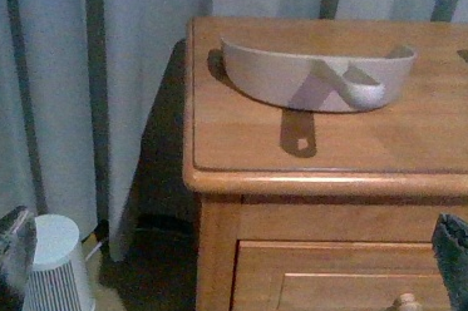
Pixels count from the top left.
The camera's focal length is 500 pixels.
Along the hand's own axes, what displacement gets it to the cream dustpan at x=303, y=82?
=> 0.110 meters right / 0.154 meters down / 0.395 meters forward
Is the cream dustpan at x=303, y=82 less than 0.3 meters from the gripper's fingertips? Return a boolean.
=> false
